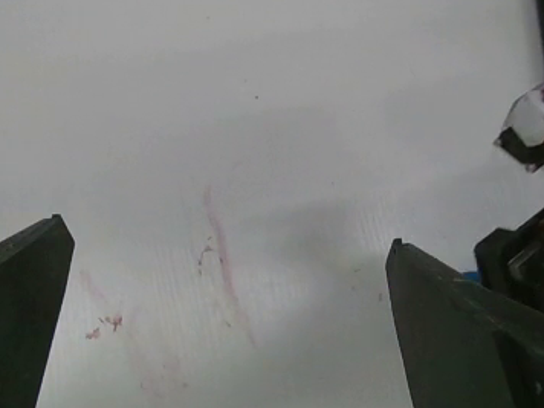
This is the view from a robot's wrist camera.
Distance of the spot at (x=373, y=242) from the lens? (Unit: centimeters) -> 44.5 cm.
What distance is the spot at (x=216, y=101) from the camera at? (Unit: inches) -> The spot at (x=216, y=101) sits about 17.4 in away.
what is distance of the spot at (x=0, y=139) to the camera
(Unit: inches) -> Depth: 15.6 in.
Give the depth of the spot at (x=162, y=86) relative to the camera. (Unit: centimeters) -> Its depth is about 43.5 cm.
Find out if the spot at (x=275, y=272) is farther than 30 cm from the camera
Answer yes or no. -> yes
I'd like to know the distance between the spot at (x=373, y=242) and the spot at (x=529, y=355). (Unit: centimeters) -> approx 36.5 cm
